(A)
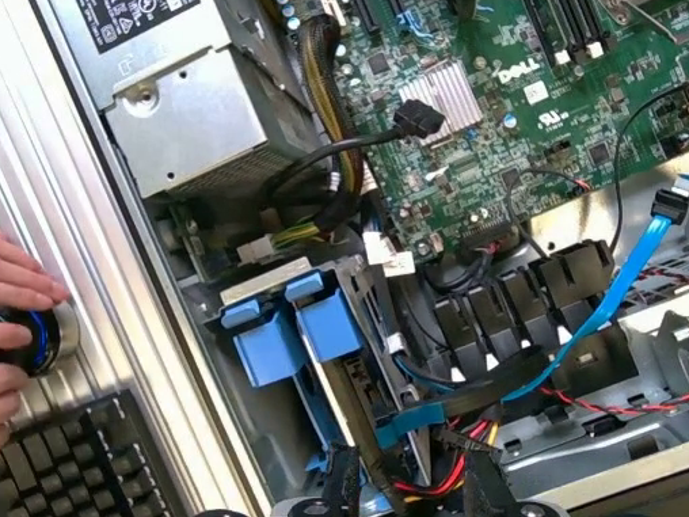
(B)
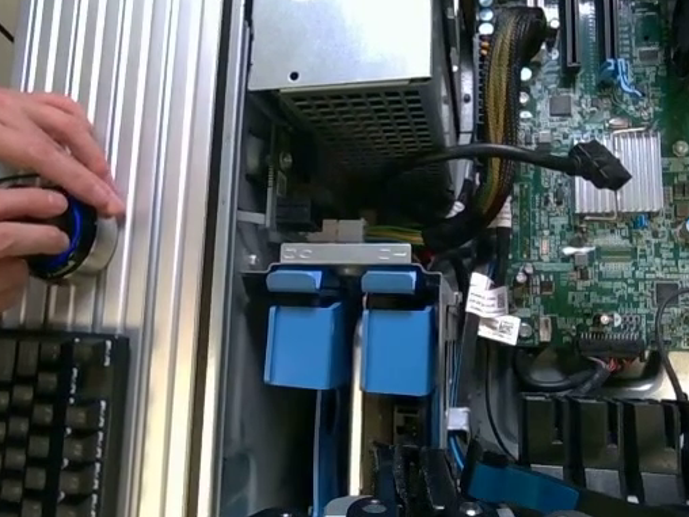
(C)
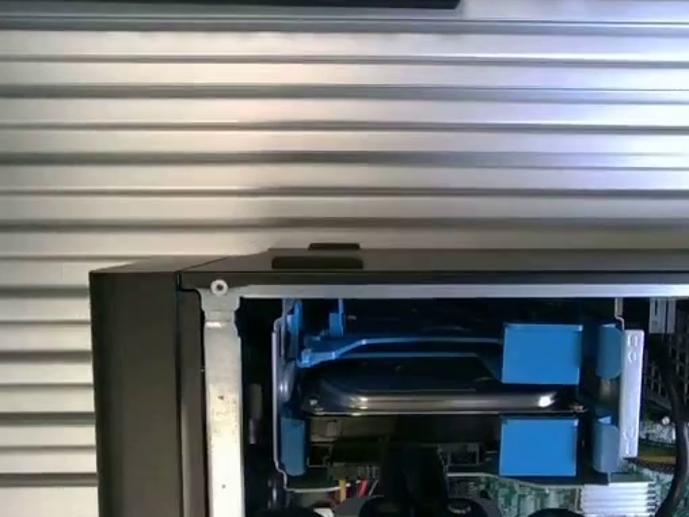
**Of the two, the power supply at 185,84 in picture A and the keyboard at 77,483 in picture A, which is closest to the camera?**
The power supply

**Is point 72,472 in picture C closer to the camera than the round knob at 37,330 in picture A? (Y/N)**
Y

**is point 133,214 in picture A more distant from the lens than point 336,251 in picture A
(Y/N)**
N

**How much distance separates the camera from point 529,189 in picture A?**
35.5 cm

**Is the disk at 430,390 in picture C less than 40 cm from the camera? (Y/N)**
Y

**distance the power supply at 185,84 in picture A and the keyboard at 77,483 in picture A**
32.9 cm

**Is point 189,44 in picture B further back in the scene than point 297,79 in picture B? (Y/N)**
Y

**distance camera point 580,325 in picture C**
17.5 cm

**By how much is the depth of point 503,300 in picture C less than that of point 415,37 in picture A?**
15.6 cm

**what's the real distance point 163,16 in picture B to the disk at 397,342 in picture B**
35.5 cm

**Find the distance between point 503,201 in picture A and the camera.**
35.8 cm

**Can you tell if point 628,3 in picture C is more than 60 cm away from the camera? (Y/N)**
N

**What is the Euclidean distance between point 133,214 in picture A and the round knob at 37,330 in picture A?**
23.1 cm

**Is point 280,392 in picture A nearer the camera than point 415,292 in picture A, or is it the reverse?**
Point 280,392 in picture A

